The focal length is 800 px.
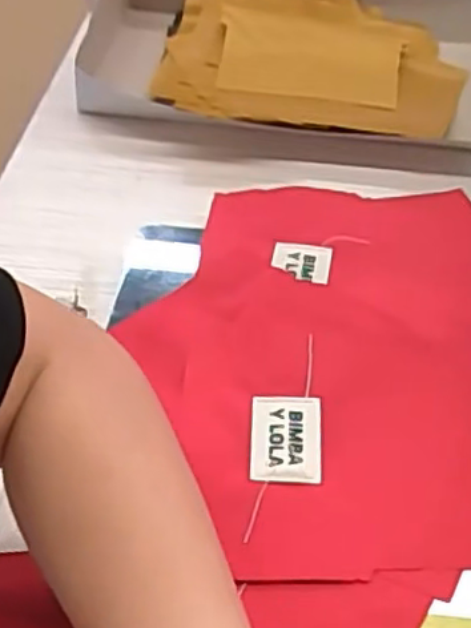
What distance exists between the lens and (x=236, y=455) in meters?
0.40

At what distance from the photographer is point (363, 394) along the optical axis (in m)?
0.43

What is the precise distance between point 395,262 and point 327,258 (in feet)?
0.14

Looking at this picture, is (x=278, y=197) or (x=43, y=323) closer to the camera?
(x=43, y=323)

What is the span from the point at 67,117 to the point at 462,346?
363 mm

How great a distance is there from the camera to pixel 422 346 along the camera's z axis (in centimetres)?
45.1

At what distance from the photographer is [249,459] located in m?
0.39

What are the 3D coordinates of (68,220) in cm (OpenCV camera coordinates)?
(-11.2, -6.1, 57.0)

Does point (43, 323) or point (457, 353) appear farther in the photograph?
point (457, 353)

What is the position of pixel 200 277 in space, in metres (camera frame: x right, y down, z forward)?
(-0.020, -0.020, 0.489)

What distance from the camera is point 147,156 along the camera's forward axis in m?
0.62

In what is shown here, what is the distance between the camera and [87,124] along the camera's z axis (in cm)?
64.4

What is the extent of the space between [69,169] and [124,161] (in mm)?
40

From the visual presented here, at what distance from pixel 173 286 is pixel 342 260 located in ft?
0.34

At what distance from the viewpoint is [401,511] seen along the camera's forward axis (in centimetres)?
37.3

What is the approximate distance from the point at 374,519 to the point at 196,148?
1.142 feet

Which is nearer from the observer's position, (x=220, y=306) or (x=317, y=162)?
(x=220, y=306)

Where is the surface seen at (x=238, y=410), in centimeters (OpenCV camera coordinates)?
(0.2, 5.0, 41.4)

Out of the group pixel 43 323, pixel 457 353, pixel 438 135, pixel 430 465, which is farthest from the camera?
pixel 438 135

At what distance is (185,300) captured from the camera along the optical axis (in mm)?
480

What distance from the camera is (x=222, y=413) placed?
414mm

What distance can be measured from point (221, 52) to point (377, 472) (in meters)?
0.41

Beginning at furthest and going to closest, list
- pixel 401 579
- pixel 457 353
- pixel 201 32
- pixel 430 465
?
pixel 201 32 > pixel 457 353 > pixel 430 465 > pixel 401 579
